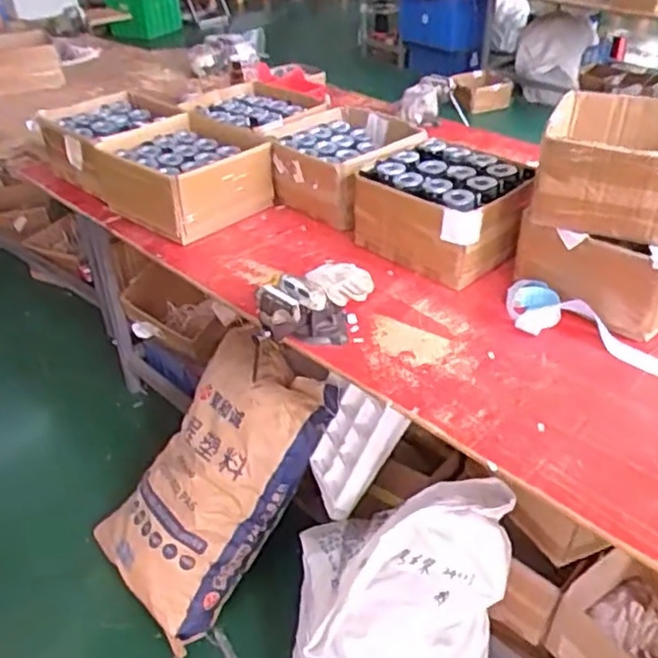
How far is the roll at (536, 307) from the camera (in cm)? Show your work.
Edge pixels: (534, 279), (534, 336)
True span ≈ 11.1 cm
Apparent span = 336 - 279 = 57 px
Focal length ≈ 670 px
Depth = focal length × true span / apparent span = 670 × 11.1 / 57 = 130.5 cm
